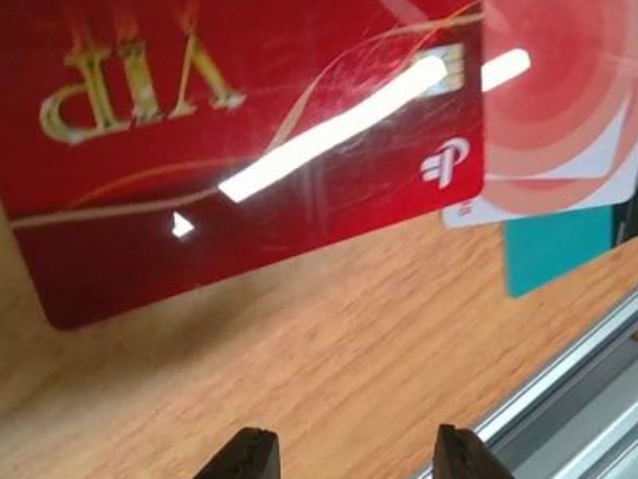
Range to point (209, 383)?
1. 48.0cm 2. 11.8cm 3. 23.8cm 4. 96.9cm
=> 2
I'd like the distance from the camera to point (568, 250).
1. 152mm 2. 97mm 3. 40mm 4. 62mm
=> 1
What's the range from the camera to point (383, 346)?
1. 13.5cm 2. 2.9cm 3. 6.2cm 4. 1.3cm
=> 1
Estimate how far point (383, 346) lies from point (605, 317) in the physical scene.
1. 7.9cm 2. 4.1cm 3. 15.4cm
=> 1
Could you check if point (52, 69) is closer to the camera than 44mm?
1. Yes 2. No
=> 2
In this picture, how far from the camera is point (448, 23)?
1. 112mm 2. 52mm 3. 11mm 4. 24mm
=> 1
